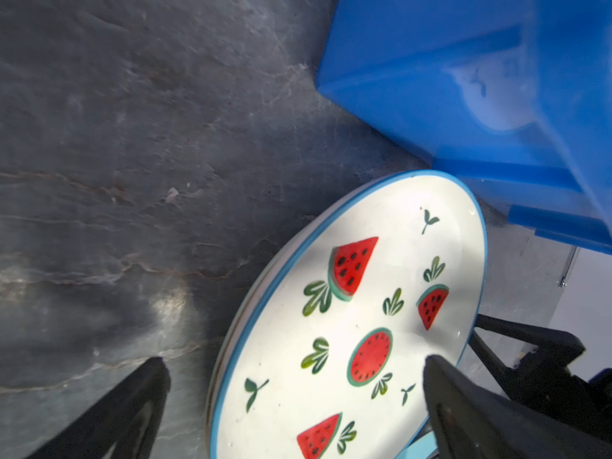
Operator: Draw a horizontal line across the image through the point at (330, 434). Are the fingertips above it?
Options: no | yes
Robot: yes
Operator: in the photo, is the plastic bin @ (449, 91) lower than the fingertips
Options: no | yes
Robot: no
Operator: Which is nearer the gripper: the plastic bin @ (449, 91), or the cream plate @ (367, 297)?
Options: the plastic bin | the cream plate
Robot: the cream plate
